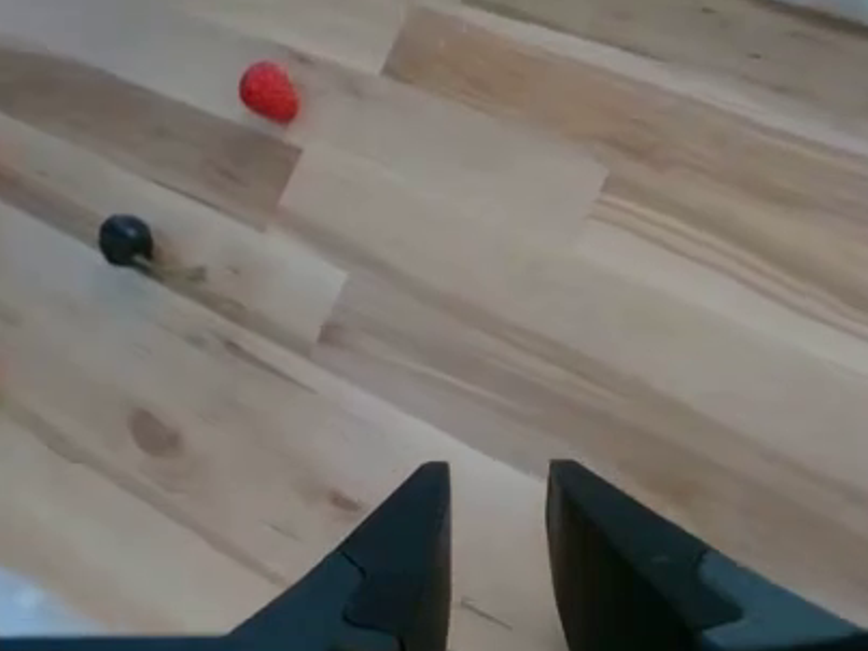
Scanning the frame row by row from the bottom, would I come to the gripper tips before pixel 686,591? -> No.
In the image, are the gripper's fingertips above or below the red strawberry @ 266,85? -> Below.
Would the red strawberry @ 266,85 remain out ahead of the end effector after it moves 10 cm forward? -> Yes.
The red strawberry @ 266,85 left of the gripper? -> Yes.
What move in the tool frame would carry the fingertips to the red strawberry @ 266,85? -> Left by 9.3 cm, then up by 6.6 cm, then forward by 25.4 cm.
